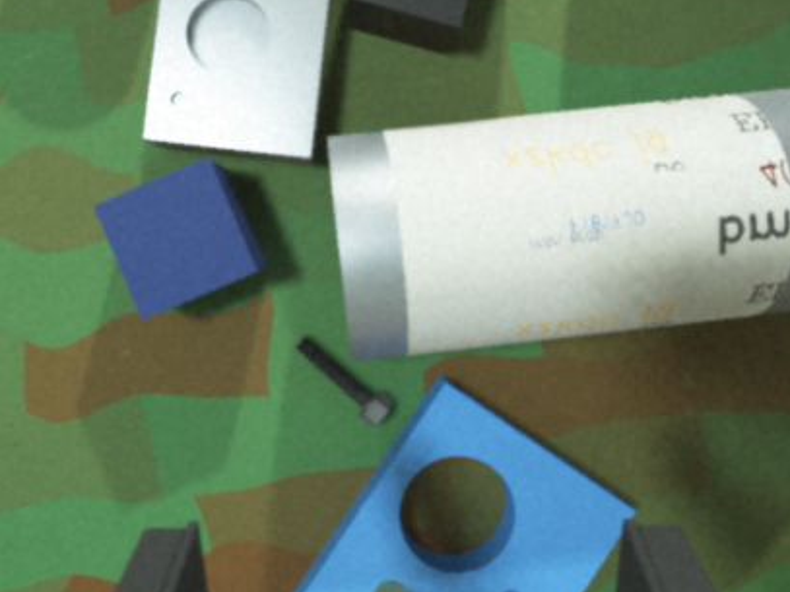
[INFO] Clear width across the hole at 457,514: 3.6 centimetres
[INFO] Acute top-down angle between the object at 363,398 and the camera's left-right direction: 42 deg
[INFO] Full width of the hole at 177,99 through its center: 0.5 centimetres
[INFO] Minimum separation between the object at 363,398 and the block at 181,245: 2.4 centimetres
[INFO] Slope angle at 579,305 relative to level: 41 deg
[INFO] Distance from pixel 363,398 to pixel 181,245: 7.5 centimetres
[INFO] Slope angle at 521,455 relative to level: 0 deg
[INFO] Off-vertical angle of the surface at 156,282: 90 deg
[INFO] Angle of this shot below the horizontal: 84 deg
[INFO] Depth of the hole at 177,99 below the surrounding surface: 0.4 centimetres
